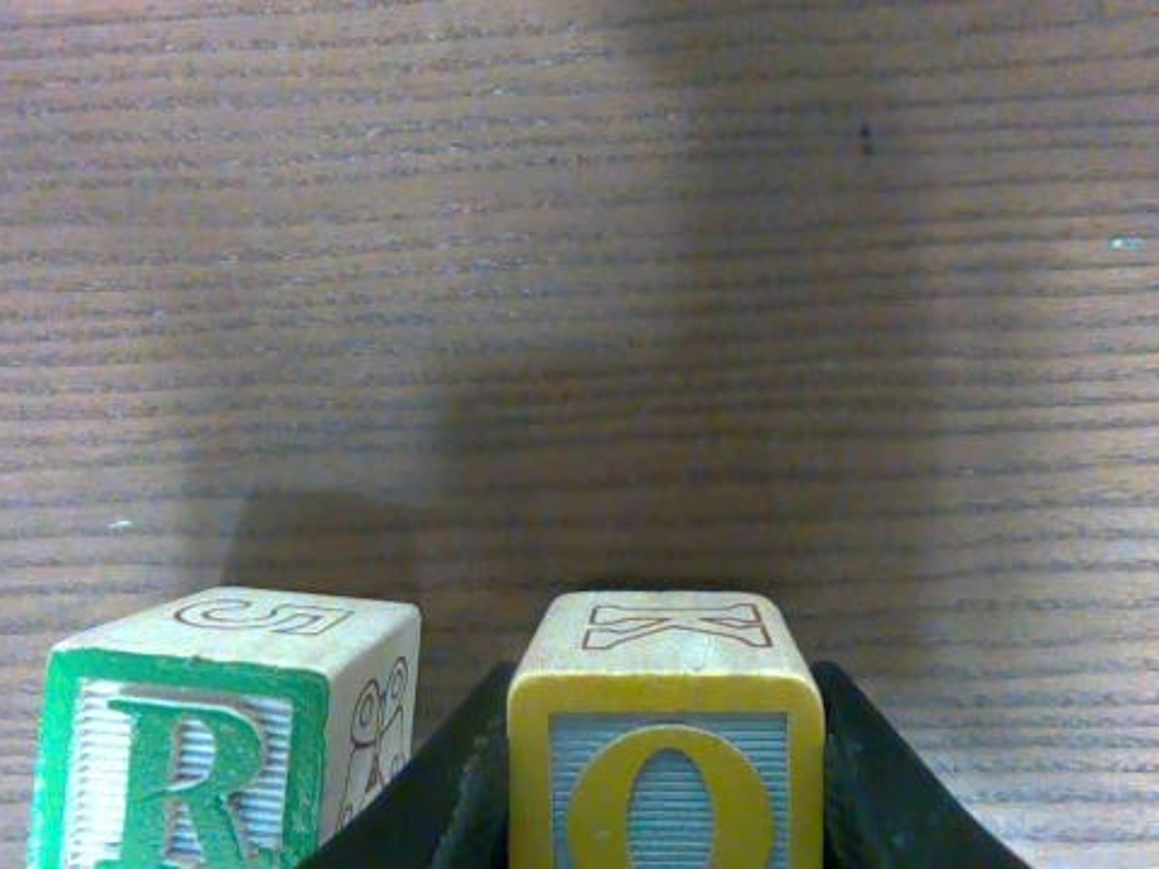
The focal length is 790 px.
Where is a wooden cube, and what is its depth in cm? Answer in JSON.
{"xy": [662, 713], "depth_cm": 7.4}
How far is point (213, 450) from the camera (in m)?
0.110
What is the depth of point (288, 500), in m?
0.110
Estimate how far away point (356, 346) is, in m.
0.109
